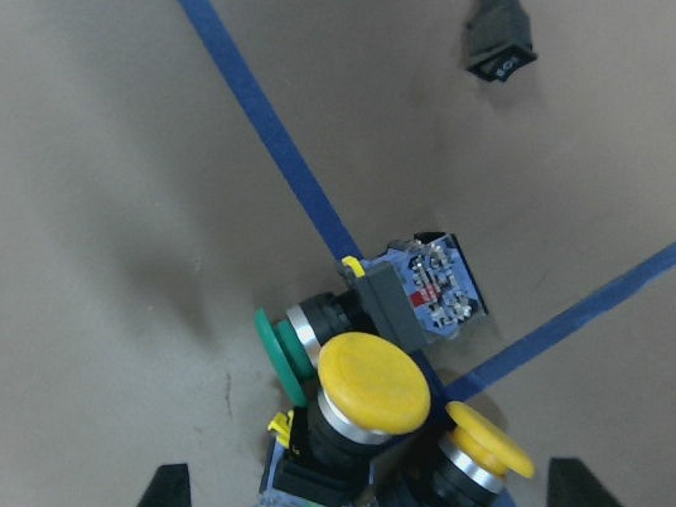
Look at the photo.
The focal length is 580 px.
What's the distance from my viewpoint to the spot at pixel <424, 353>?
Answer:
23.8 centimetres
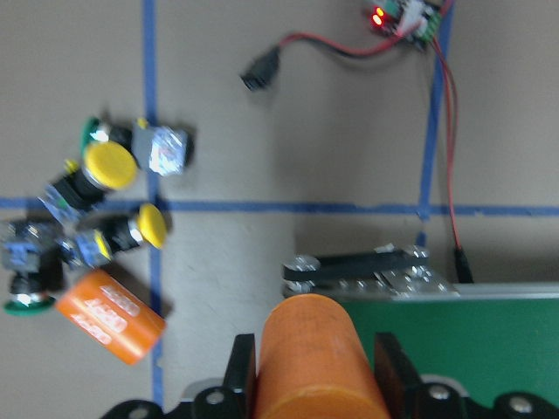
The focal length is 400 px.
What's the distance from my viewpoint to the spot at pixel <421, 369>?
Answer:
31.9 centimetres
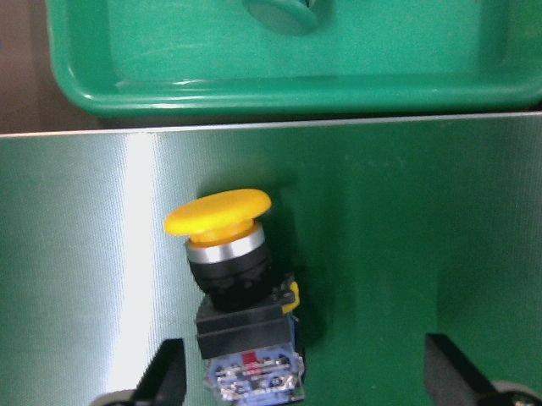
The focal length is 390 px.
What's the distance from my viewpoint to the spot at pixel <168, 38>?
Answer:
21.2 centimetres
